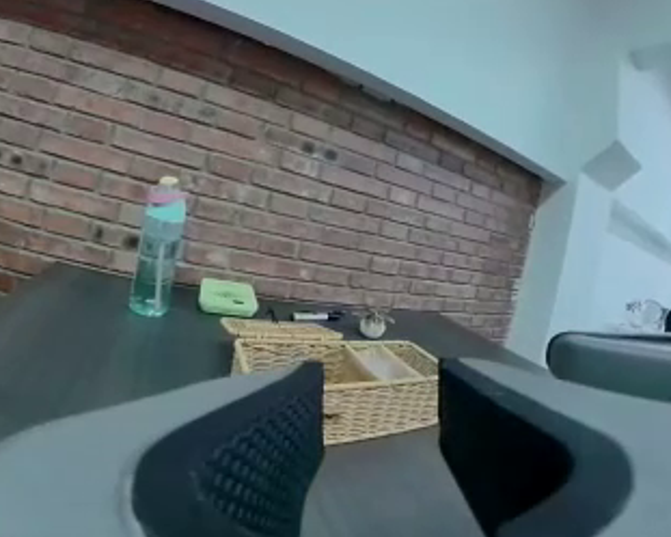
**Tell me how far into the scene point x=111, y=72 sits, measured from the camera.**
Approximately 648 millimeters.

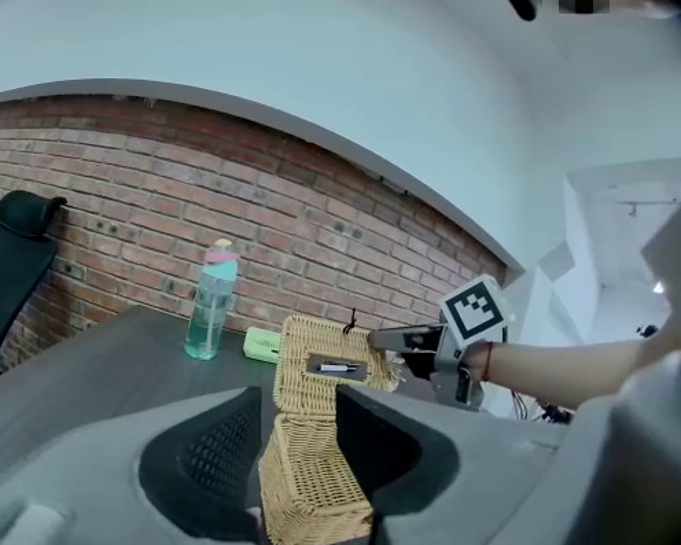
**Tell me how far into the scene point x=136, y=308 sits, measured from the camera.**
Approximately 439 millimeters.

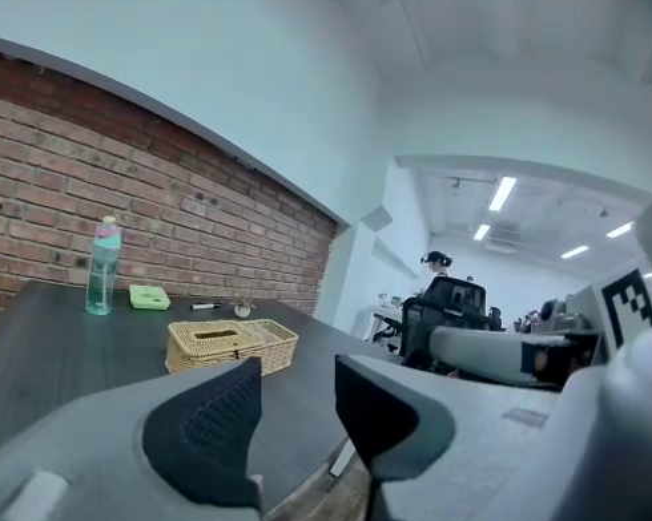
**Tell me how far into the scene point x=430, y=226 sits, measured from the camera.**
Approximately 5342 millimeters.

